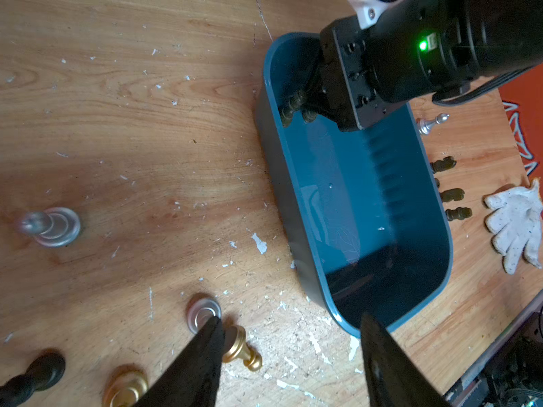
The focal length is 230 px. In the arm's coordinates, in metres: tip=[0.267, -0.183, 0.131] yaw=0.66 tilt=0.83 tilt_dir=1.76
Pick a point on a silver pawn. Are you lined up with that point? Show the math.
Silver pawn: pixel (51, 226)
Where the gripper would land if it went straight down: (230, 291)
Offset right in the image ≈ -0.113 m
Offset up in the image ≈ 0.042 m
Image right, in the arm's axes = (cos(yaw), sin(yaw)) = (cos(0.66), sin(0.66)) = (0.790, 0.613)
Image up, in the arm's axes = (-sin(yaw), cos(yaw)) = (-0.613, 0.790)
Move = offset right × image right + offset up × image up = -0.113 × (0.790, 0.613) + 0.042 × (-0.613, 0.790) = (-0.115, -0.036) m
Target = tip + move = (0.267, -0.183) + (-0.115, -0.036) = (0.152, -0.219) m
Distance to move = √((-0.115)² + (-0.036)²) = 0.121 m
Lined up (within 0.02 m)? 0.121 ≥ 0.02, so no
